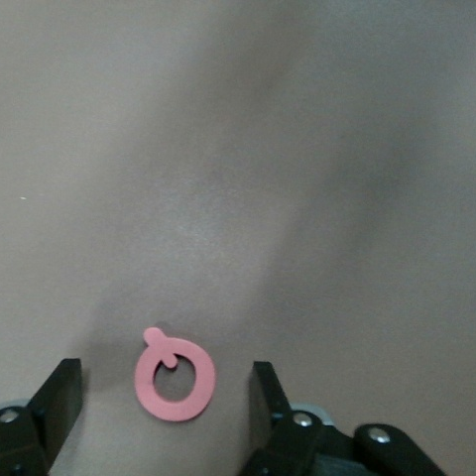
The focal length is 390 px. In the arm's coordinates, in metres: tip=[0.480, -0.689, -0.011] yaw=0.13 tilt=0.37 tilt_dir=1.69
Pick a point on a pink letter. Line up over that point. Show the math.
Pink letter: pixel (175, 375)
Where the gripper would land: (166, 387)
Offset right in the image ≈ 0.004 m
Offset up in the image ≈ 0.006 m
Image right, in the arm's axes = (cos(yaw), sin(yaw)) = (cos(0.13), sin(0.13)) = (0.992, 0.130)
Image up, in the arm's axes = (-sin(yaw), cos(yaw)) = (-0.130, 0.992)
Move = offset right × image right + offset up × image up = 0.004 × (0.992, 0.130) + 0.006 × (-0.130, 0.992) = (0.003, 0.006) m
Target = tip + move = (0.480, -0.689) + (0.003, 0.006) = (0.483, -0.683) m
Length of the move = √(0.003² + 0.006²) = 0.007 m
Lined up before moving (within 0.02 m)? 0.007 < 0.02, so yes
